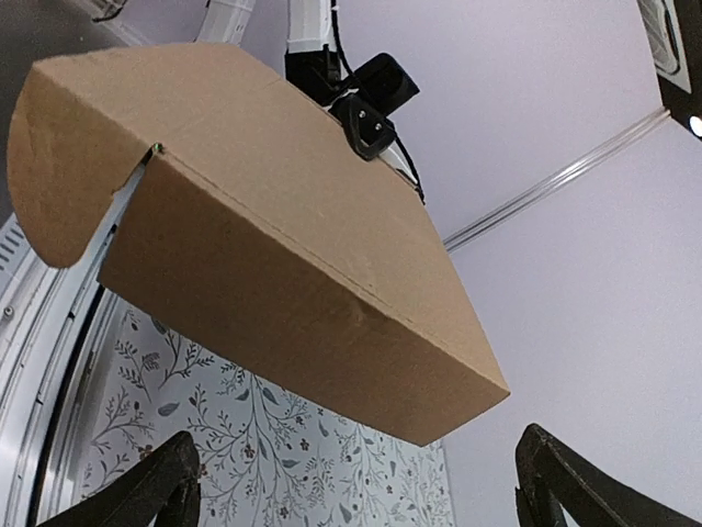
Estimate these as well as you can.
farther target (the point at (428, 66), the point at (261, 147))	the point at (428, 66)
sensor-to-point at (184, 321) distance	13cm
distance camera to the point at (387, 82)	41cm
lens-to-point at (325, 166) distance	21cm
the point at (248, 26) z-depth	61cm
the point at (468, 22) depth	62cm
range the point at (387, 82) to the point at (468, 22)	38cm
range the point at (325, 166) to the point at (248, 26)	59cm
